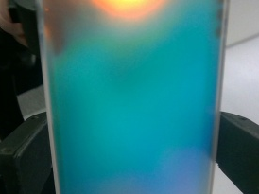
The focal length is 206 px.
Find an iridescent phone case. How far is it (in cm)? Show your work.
Pixel: (133, 117)
Endpoints: (48, 113), (218, 113)
Size in pixels = 218 - 48 = 170 px
Physical size ≈ 6.6 cm
Distance = focal length · physical size / size in pixels = 206 · 6.6 / 170 = 8.0 cm
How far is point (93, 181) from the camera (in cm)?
7.7
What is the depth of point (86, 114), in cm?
7.5
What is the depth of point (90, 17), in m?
0.069
